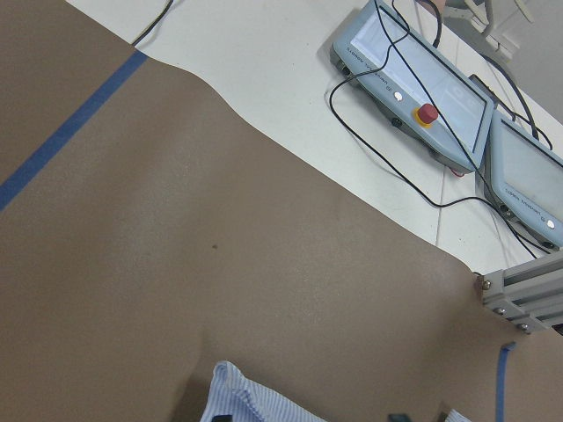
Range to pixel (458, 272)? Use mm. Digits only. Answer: 388
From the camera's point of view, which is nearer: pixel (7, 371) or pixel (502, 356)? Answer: pixel (7, 371)
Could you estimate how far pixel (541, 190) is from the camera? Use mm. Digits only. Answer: 714
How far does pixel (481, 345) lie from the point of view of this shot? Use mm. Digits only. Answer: 364
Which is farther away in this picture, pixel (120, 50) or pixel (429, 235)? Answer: pixel (429, 235)
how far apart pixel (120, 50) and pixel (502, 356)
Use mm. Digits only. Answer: 417
